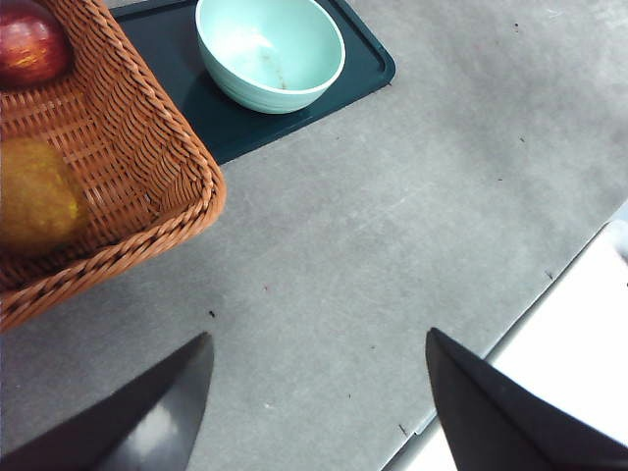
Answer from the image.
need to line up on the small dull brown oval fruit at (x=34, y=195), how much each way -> left: 157 mm, then up: 6 mm
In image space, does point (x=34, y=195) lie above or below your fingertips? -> above
